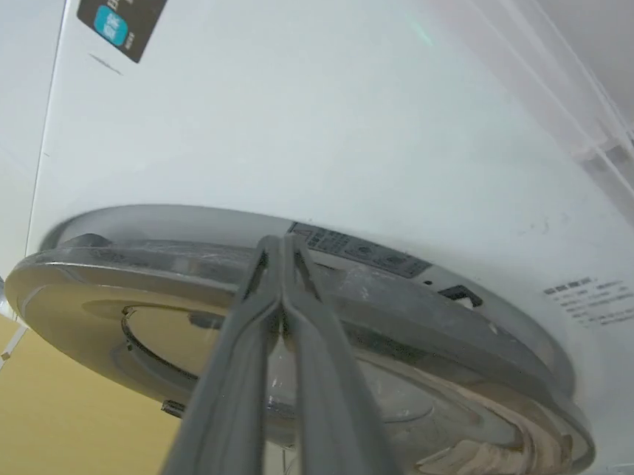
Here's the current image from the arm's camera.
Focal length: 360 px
greater camera distance (pixel (x=79, y=465), pixel (x=143, y=197)) ... pixel (x=79, y=465)
greater camera distance (pixel (x=488, y=215), pixel (x=389, y=115)) ... pixel (x=488, y=215)
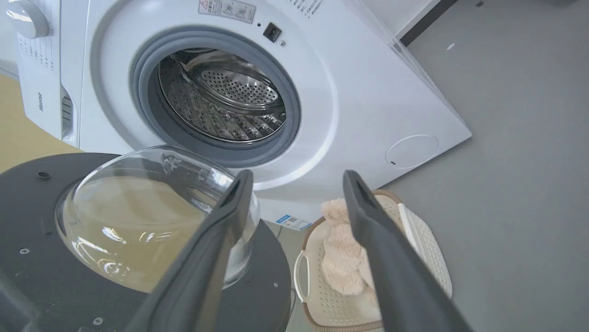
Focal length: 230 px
greater camera distance (pixel (x=438, y=186), pixel (x=506, y=278)) ... pixel (x=438, y=186)
greater camera distance (pixel (x=511, y=283), pixel (x=121, y=106)) ... pixel (x=121, y=106)
